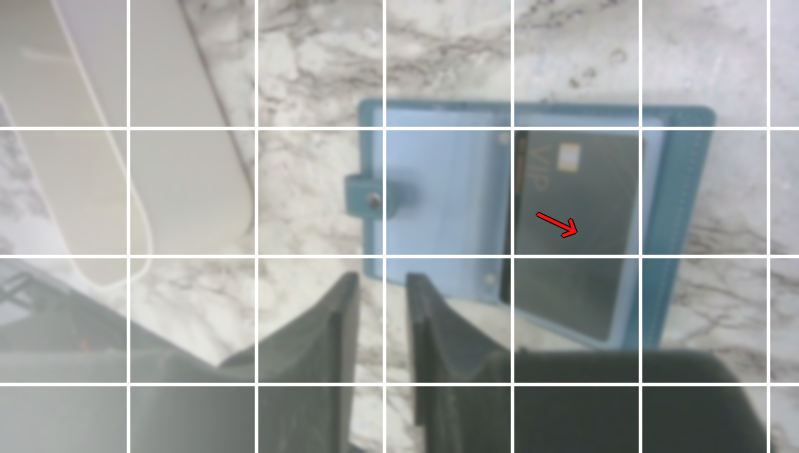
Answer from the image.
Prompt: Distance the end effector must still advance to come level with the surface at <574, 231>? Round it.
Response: 3 centimeters

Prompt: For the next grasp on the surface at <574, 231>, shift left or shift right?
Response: right

